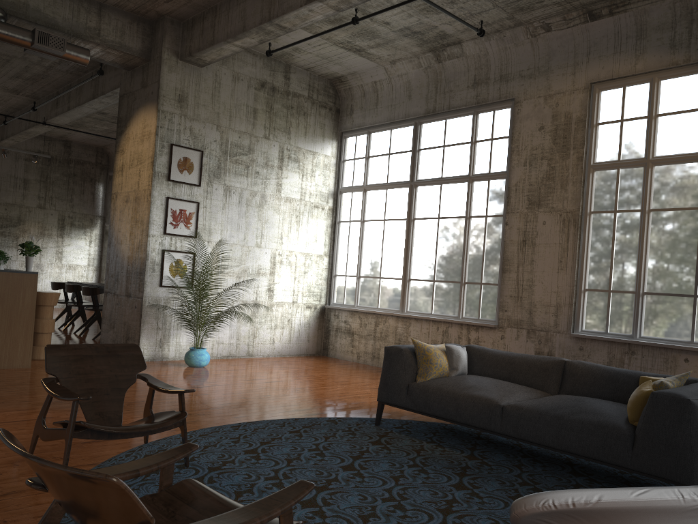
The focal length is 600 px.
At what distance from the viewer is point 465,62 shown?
31.4 ft

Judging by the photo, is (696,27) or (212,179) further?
(212,179)

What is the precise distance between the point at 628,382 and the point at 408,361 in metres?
1.94

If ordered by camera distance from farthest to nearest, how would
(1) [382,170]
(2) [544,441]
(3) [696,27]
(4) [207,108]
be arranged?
(1) [382,170]
(4) [207,108]
(3) [696,27]
(2) [544,441]

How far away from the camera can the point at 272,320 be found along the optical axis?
10869mm

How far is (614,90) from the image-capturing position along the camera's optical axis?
7.96 meters

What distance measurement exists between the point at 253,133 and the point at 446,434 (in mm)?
6559

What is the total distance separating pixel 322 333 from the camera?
11.7 metres

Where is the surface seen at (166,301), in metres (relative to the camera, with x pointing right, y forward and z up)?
(-2.85, 9.43, -0.31)

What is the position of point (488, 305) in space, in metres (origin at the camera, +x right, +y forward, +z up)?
(2.11, 9.16, -0.36)

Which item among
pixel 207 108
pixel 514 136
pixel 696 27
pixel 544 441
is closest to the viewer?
pixel 544 441

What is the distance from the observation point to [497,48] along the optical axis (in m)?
9.10

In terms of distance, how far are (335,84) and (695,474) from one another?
31.2 feet

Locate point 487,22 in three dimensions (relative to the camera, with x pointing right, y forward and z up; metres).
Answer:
(1.97, 8.58, 3.68)

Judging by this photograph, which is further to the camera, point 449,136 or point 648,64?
point 449,136

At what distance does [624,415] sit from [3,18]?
8.65 metres

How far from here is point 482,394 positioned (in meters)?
5.26

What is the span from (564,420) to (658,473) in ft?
2.44

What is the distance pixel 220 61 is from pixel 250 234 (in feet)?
9.39

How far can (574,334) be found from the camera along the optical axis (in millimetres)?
7992

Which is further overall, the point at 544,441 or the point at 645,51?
the point at 645,51

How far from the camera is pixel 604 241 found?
793 centimetres

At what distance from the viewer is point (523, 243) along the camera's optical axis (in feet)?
28.6
